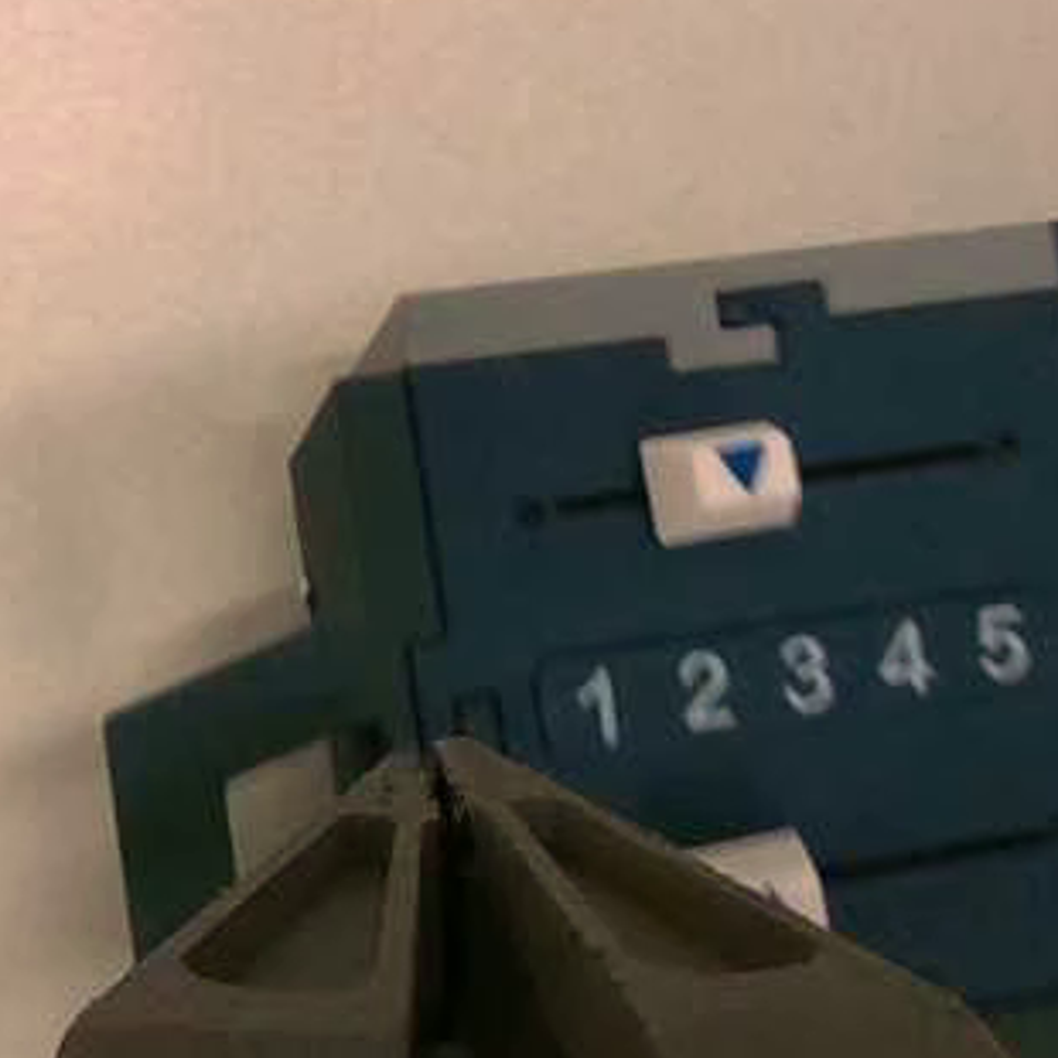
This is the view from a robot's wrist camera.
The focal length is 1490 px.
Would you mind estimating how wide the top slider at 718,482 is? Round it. 0.02 meters
